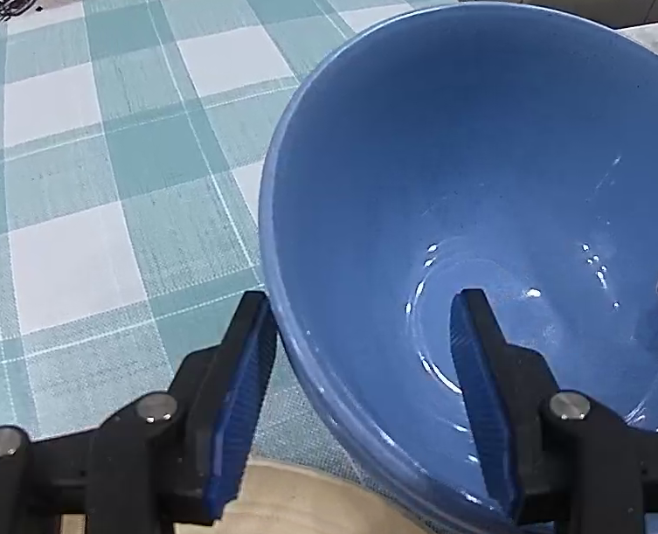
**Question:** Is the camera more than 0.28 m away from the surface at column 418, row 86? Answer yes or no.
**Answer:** No.

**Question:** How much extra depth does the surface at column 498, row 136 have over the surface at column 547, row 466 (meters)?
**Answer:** 0.114

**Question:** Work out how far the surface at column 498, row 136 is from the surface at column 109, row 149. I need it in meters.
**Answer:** 0.257

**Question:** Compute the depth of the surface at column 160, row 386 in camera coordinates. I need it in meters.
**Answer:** 0.254

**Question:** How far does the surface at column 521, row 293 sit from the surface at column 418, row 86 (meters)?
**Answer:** 0.087

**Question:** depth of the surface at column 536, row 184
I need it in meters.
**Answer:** 0.195

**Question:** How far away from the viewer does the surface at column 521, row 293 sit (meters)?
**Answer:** 0.194

